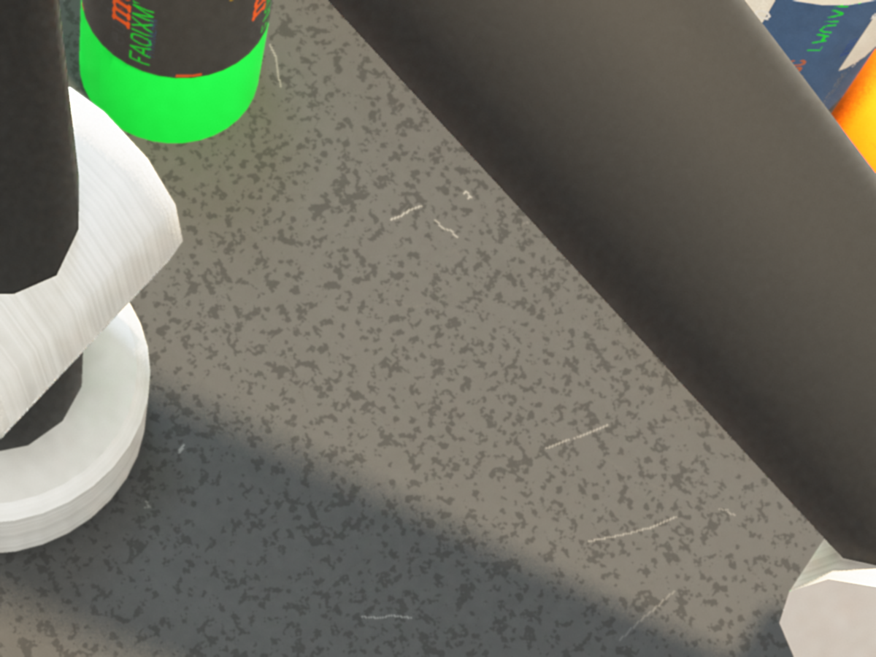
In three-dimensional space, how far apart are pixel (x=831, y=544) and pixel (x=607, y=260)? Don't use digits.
ninety-six millimetres

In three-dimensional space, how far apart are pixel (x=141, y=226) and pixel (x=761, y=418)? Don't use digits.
one hundred ninety-two millimetres

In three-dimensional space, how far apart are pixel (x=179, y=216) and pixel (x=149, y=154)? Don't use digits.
twenty-five millimetres

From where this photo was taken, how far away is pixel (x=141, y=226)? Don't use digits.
four hundred ninety-four millimetres

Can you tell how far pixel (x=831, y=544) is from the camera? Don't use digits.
four hundred one millimetres

